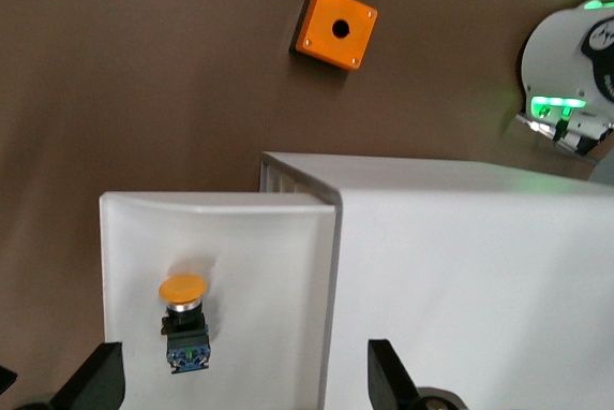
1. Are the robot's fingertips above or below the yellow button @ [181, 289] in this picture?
below
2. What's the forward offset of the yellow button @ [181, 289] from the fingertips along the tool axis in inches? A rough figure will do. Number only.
7
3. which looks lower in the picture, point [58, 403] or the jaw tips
point [58, 403]
